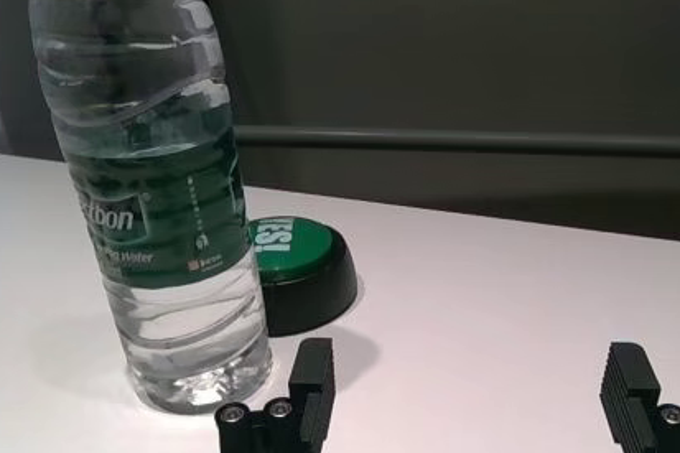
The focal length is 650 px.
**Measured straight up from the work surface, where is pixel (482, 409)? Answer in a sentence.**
It's 0.0 cm up.

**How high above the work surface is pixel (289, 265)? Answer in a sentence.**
It's 3.2 cm up.

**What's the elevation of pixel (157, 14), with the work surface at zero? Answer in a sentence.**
Its height is 16.1 cm.

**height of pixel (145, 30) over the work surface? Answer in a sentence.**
Its height is 15.7 cm.

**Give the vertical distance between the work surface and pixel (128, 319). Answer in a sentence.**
Its height is 4.9 cm.

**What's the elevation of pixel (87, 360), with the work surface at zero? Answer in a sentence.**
Its height is 0.0 cm.

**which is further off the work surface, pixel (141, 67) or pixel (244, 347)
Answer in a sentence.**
It's pixel (141, 67).

